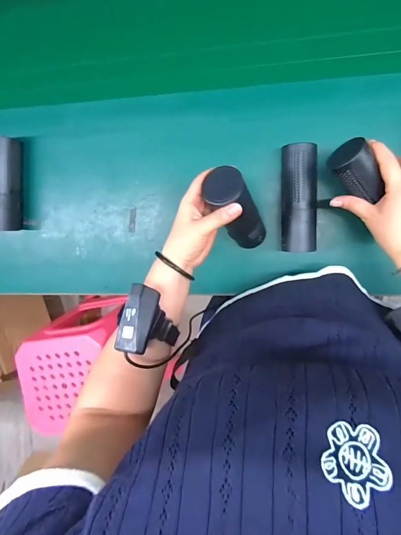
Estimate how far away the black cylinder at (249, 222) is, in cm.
45.5
